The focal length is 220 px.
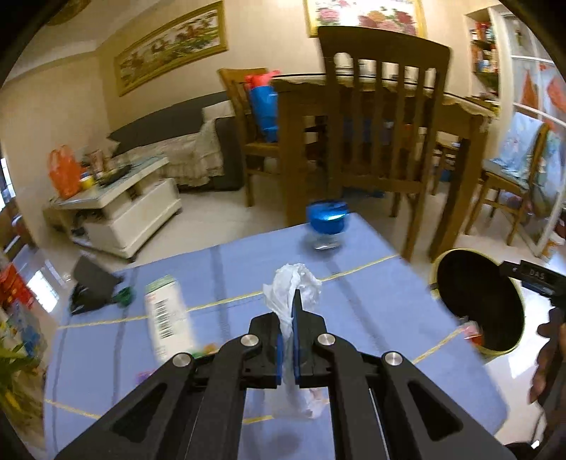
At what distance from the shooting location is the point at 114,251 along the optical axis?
104.0cm

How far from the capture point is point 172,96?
6.274 ft

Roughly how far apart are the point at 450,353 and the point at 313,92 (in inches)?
28.98

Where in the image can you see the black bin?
(478,304)

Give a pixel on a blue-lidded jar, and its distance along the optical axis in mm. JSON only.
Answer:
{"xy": [327, 226], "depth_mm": 312}

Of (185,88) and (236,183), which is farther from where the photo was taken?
(185,88)

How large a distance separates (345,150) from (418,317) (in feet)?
2.067

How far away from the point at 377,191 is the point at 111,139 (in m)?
3.499

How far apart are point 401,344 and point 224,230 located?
3.733 feet

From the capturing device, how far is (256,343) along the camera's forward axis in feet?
0.245

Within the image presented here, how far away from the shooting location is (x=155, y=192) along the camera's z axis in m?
1.202

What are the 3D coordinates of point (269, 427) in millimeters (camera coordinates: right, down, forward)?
(-14, 169, 147)

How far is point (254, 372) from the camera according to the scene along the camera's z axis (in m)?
0.064

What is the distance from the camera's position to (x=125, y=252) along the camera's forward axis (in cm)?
101.6

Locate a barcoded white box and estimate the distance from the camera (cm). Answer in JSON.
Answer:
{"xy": [166, 315], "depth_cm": 22.8}

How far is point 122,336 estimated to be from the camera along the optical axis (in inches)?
8.79

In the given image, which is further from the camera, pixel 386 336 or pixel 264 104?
pixel 264 104

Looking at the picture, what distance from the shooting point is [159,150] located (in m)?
1.516

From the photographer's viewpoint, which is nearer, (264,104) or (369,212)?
(264,104)

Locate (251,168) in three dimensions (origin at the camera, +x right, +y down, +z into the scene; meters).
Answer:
(-0.199, -0.456, 1.247)
